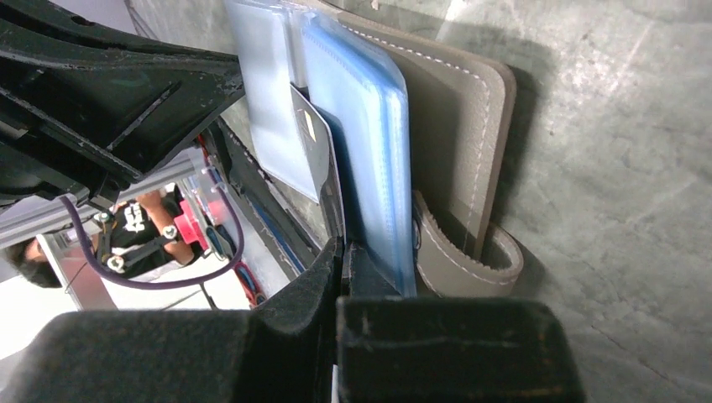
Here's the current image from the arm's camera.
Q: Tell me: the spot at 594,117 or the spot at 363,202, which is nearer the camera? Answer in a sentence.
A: The nearer one is the spot at 594,117.
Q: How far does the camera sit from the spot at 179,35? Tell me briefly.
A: About 33.4 cm from the camera.
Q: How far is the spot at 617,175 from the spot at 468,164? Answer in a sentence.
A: I get 2.9 cm.
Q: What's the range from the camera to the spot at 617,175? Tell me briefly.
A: 6.3 cm.
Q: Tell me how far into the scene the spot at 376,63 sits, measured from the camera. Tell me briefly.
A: 8.3 cm.
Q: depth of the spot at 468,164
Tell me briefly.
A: Roughly 8.4 cm from the viewpoint.
